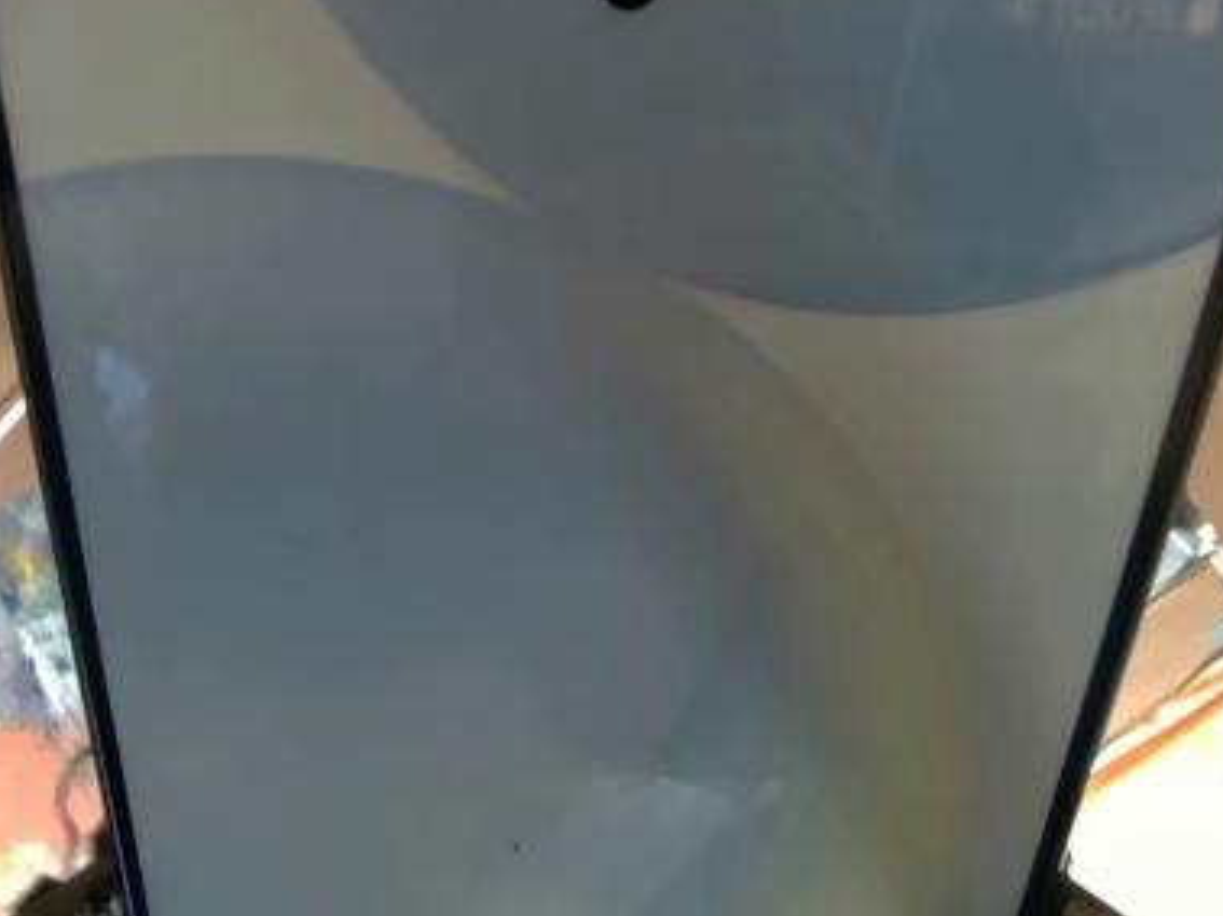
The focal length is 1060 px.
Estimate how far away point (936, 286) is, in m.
0.066
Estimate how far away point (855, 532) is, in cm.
7.2
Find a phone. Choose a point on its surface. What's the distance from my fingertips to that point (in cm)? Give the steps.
Where the fingertips would meet: pixel (584, 914), depth ≈ 9.5 cm
Phone: pixel (626, 299), depth ≈ 6.6 cm
Ahead = object depth - fingertip depth = 6.6 - 9.5 = -2.9 cm
Right of the fingertips ≈ 0.3 cm
Down from the fingertips ≈ -4.9 cm
Straight-line distance = √(ahead² + right² + down²) = √((-2.9)² + 0.3² + (-4.9)²) = 5.7 cm
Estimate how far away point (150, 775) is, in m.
0.083
